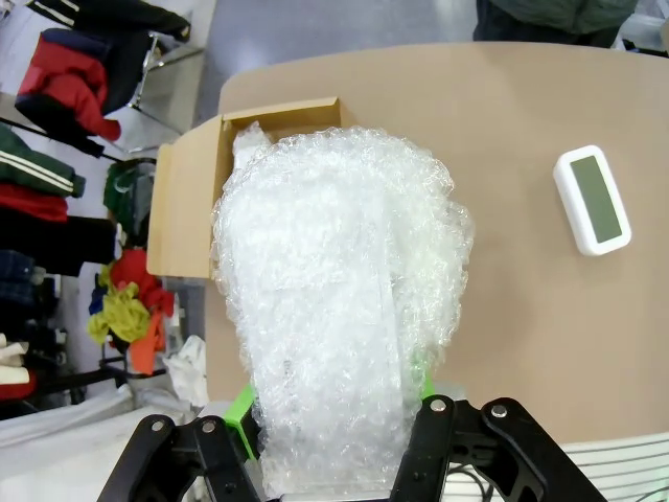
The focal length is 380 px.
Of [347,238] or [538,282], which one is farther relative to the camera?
[538,282]

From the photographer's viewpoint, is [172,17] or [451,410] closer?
[451,410]

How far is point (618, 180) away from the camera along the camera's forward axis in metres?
0.425

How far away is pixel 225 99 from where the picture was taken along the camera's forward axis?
63.0 centimetres

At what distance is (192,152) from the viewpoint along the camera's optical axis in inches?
22.25

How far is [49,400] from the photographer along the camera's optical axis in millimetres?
1920

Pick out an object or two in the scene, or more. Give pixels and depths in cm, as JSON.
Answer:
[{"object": "bubble-wrapped clock", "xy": [335, 303], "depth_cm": 10.2}, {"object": "cardboard box", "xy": [183, 200], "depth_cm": 56.4}]

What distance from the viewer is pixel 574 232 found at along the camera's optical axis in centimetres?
44.2

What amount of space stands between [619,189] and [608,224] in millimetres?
84

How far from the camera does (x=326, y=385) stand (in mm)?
106

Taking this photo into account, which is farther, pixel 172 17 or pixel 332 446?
pixel 172 17

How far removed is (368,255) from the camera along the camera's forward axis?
0.099m

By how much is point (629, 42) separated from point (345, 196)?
1794mm

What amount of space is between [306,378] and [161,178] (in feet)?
2.054

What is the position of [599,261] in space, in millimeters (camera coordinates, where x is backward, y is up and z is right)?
(-431, -7, 357)

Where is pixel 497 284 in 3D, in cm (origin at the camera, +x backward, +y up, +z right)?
(-47.6, -3.7, 21.4)

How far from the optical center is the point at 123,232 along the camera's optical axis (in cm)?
163.6

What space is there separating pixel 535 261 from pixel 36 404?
9.650ft
